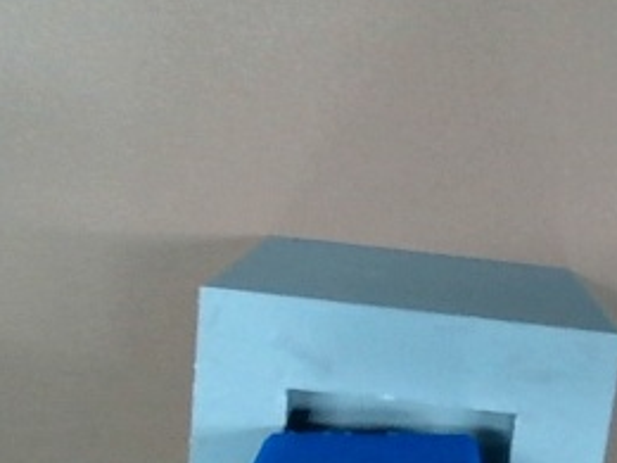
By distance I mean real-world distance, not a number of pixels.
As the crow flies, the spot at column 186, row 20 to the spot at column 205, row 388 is 4.6 inches.
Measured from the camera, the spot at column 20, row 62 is 10.8 inches away.
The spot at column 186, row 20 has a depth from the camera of 10.5 inches.
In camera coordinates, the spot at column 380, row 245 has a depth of 10.5 inches.
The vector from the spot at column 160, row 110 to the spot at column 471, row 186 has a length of 3.6 inches.
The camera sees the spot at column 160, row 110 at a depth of 10.6 inches.
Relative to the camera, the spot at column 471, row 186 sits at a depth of 10.3 inches.
